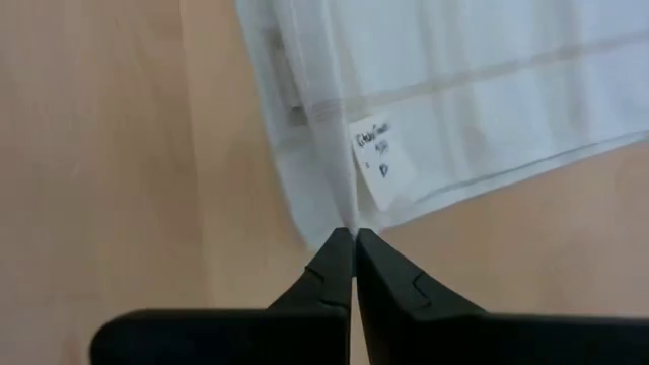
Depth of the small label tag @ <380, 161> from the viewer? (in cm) The depth is 15.9 centimeters.
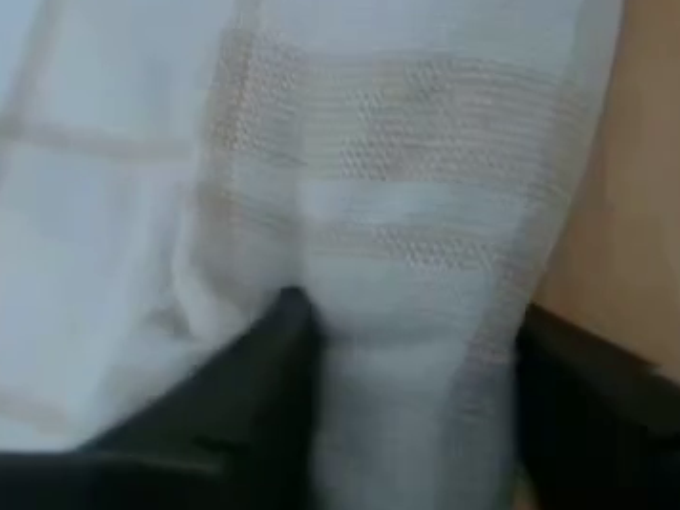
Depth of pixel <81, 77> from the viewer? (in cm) The depth is 14.4 centimeters.
